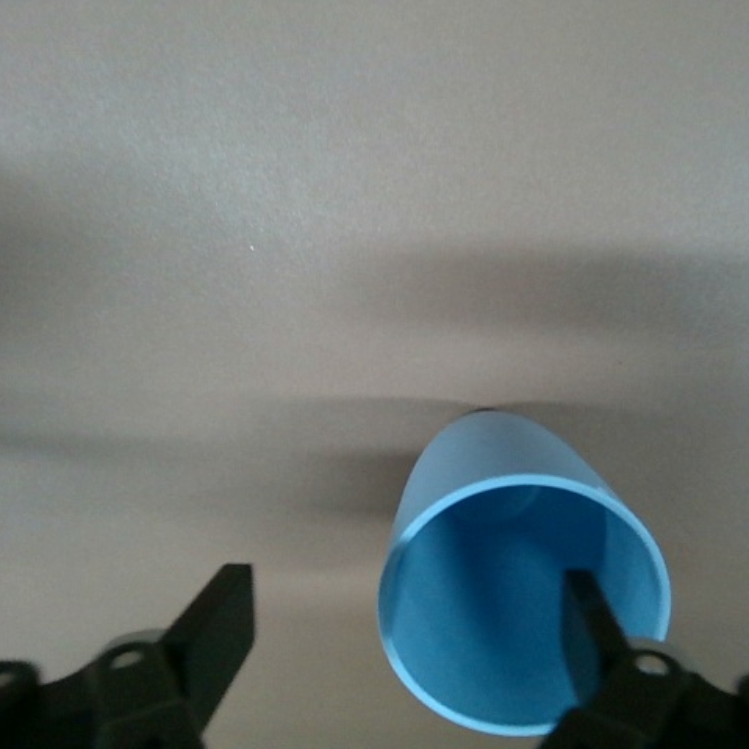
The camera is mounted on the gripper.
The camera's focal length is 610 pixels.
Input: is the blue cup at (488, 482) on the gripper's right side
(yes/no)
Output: yes
